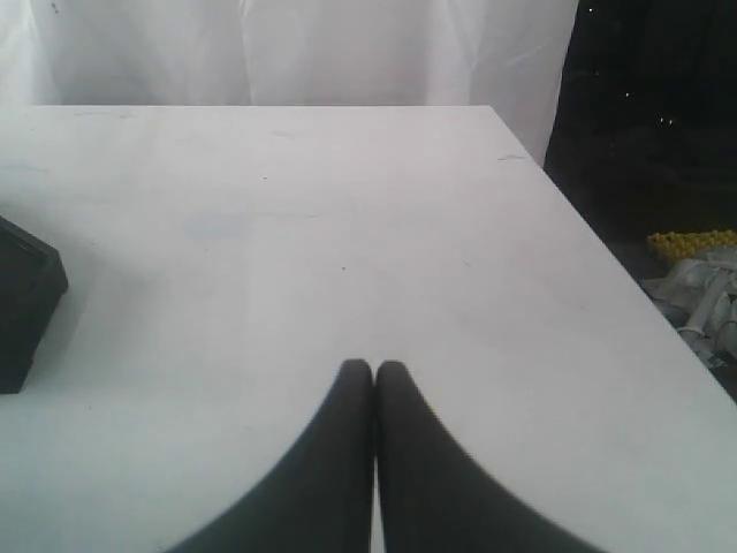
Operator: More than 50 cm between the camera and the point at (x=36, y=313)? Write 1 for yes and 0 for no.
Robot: 0
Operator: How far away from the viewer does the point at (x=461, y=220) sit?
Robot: 49.9 cm
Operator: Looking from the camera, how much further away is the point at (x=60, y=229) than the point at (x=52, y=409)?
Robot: 13.5 cm
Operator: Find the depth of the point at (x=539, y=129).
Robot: 77.9 cm
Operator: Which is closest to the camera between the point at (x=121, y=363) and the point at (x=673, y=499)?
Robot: The point at (x=673, y=499)
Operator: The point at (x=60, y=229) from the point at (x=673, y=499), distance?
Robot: 45.0 cm
